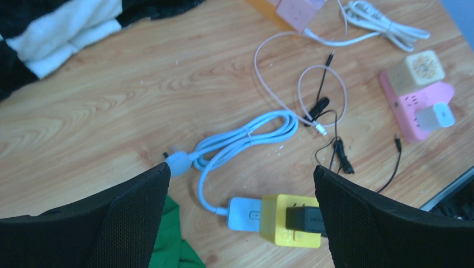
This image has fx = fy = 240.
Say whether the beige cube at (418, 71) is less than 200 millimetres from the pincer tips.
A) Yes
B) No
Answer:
B) No
